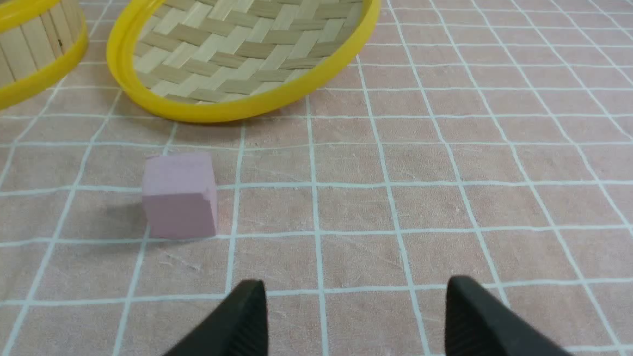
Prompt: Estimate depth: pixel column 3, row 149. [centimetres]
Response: Around 33.5cm

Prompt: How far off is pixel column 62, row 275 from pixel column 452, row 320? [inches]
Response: Around 8.7in

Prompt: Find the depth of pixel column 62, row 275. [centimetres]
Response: Around 26.1cm

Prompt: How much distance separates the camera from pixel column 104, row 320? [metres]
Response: Around 0.242m

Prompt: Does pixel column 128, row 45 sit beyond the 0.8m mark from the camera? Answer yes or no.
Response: No

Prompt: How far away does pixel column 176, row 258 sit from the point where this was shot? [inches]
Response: Around 10.7in

